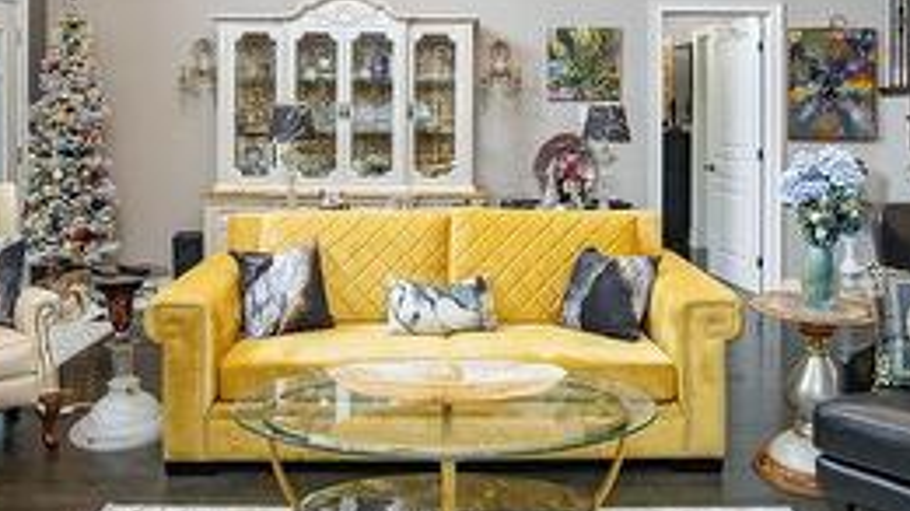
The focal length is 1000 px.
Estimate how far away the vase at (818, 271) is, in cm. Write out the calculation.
Edges: (821, 243), (819, 308)
Real span ≈ 24.6 cm
Apparent span = √((821 - 819)² + (308 - 243)²) = 65 px
Distance from the camera = focal length × real span / apparent span = 1000 × 24.6 / 65 = 378.5 cm
